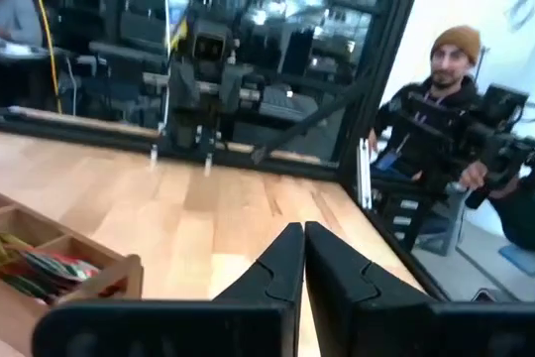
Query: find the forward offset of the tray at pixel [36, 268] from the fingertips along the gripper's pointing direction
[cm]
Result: 10.6
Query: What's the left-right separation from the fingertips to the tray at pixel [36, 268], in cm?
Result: 19.1 left
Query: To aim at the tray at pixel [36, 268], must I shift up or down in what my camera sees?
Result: down
